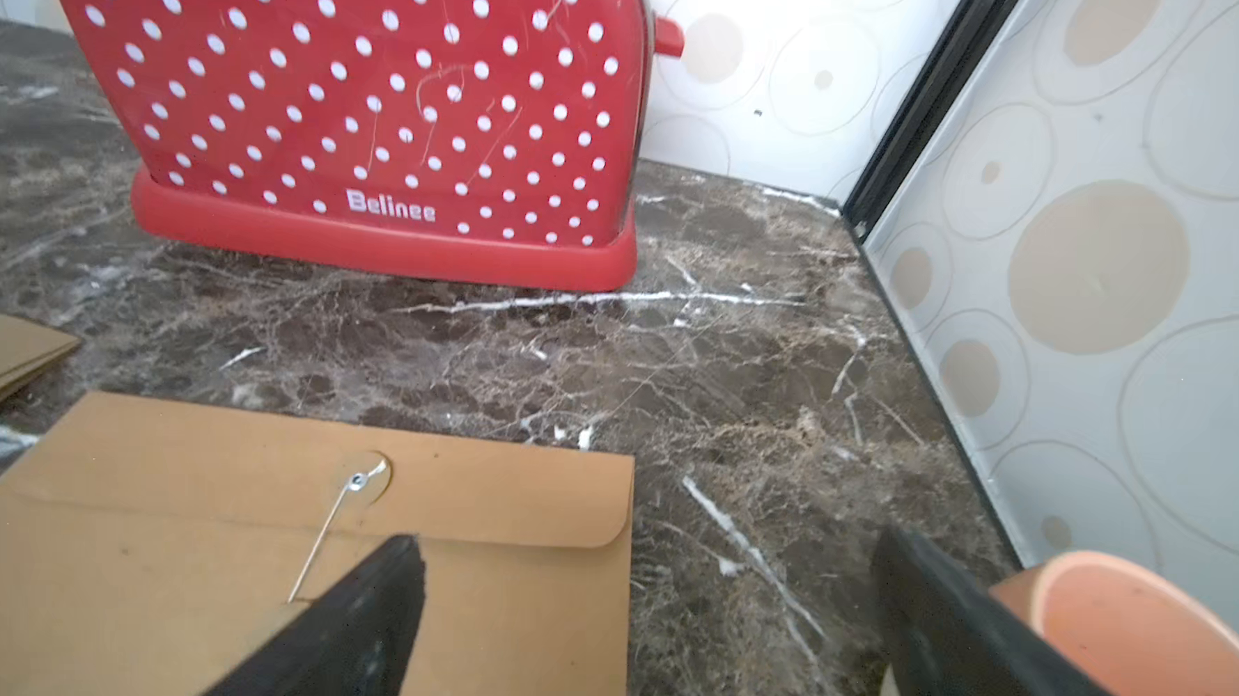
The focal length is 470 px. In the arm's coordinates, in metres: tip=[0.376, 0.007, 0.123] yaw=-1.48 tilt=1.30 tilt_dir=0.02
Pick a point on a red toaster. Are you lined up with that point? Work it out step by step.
Red toaster: at (372, 51)
Going straight down, the gripper lands at: (579, 680)
Gap right in the picture ≈ -0.128 m
Gap up in the picture ≈ 0.175 m
Picture right, in the arm's axes = (cos(yaw), sin(yaw)) = (cos(-1.48), sin(-1.48)) = (0.091, -0.996)
Picture up, in the arm's axes = (-sin(yaw), cos(yaw)) = (0.996, 0.091)
Move = gap right × picture right + gap up × picture up = -0.128 × (0.091, -0.996) + 0.175 × (0.996, 0.091) = (0.163, 0.143) m
New position = tip + move = (0.376, 0.007) + (0.163, 0.143) = (0.539, 0.150) m
Length of the move = √(0.163² + 0.143²) = 0.217 m
Lined up (within 0.02 m)? 0.217 ≥ 0.02, so no
